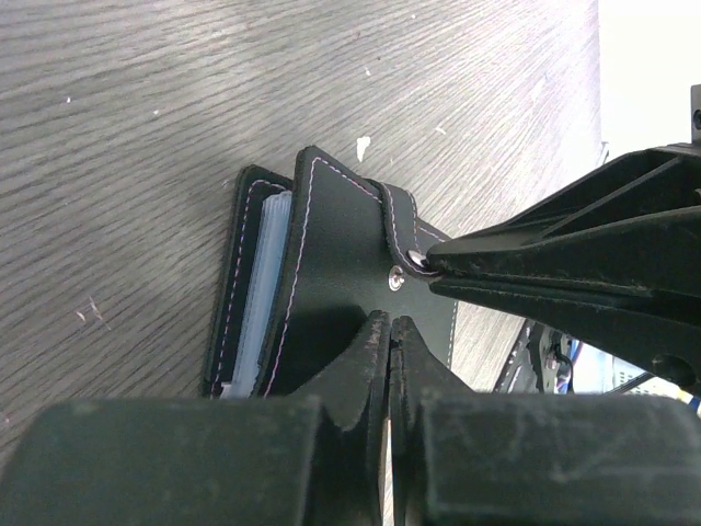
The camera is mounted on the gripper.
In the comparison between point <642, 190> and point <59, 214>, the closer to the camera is point <59, 214>.
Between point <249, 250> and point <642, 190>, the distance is 4.3 inches.
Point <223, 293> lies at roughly 4.9 inches from the camera.
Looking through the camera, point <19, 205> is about 3.6 inches away.
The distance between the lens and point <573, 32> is 16.8 inches.
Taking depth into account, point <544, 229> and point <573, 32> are 15.4 inches apart.
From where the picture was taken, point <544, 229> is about 5.3 inches away.
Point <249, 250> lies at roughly 5.1 inches from the camera.
